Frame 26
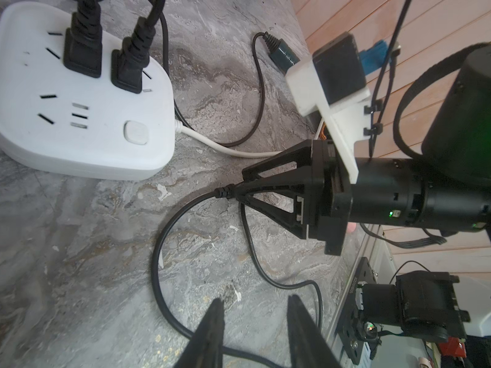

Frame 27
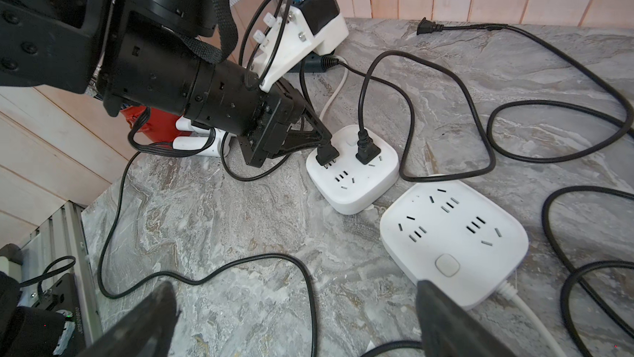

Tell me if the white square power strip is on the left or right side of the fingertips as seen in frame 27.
right
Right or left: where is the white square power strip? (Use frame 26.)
left
